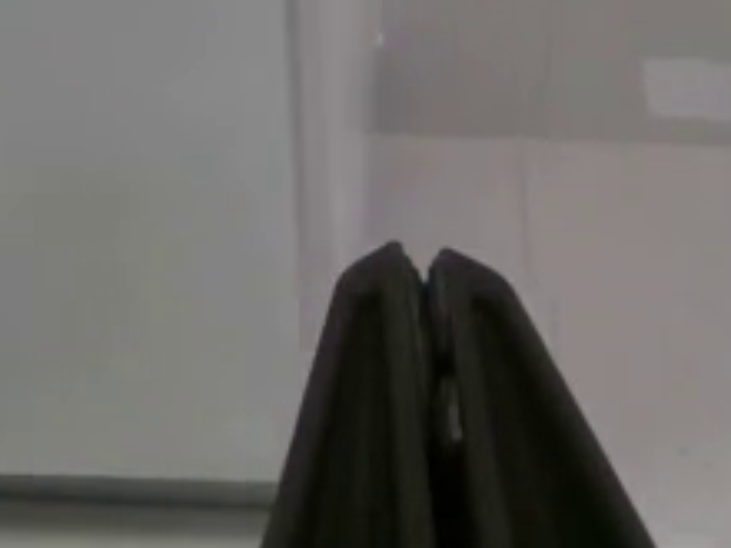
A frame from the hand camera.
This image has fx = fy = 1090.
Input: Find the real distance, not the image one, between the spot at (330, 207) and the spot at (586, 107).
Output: 0.691m
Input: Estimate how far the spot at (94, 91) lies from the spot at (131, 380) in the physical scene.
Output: 0.215m
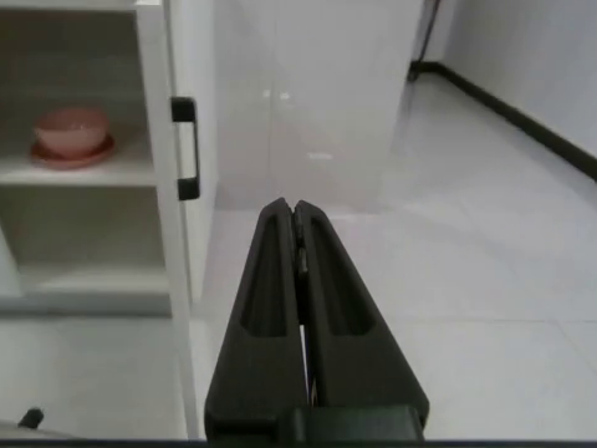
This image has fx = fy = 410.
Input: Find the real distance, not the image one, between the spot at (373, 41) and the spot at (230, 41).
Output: 0.412m
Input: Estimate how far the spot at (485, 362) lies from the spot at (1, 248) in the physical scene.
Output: 1.100m
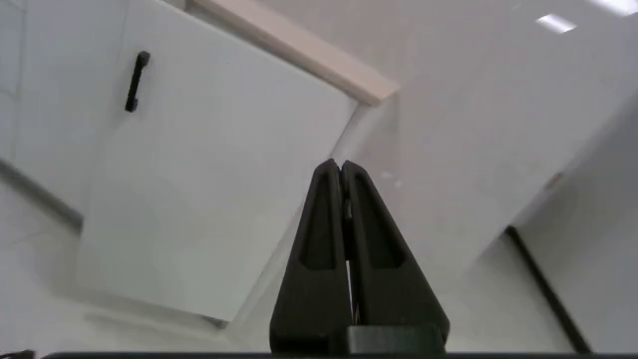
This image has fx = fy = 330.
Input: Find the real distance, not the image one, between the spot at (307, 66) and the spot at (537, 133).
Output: 0.838m
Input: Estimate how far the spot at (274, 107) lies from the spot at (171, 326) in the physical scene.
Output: 0.633m
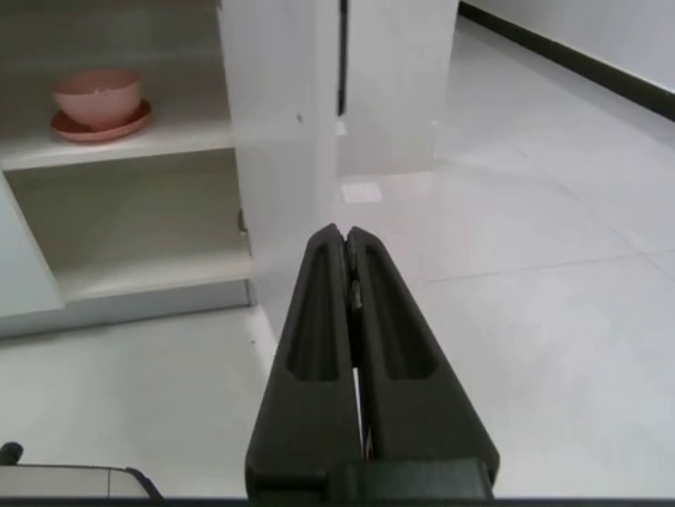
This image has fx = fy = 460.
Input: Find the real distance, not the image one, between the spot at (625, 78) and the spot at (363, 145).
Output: 1.216m
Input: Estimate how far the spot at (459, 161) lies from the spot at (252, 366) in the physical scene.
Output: 0.905m
